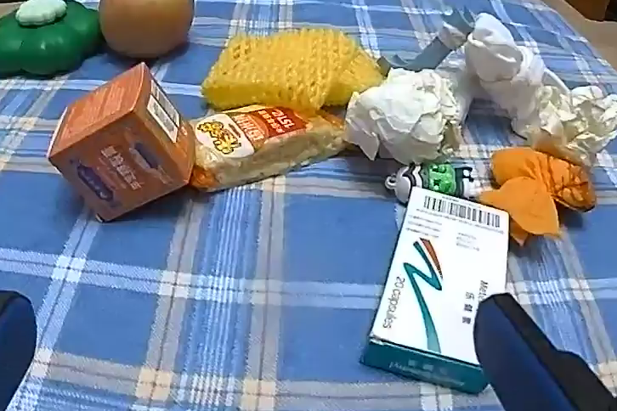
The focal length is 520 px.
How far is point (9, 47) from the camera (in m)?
0.334
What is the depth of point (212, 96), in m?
0.307
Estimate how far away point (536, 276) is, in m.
0.215
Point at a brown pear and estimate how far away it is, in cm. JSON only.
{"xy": [147, 14], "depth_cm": 33.2}
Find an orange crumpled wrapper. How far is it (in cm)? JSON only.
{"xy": [542, 189], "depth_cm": 23.3}
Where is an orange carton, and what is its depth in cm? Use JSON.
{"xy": [121, 145], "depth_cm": 21.1}
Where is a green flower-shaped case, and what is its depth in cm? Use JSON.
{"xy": [45, 39], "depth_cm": 33.5}
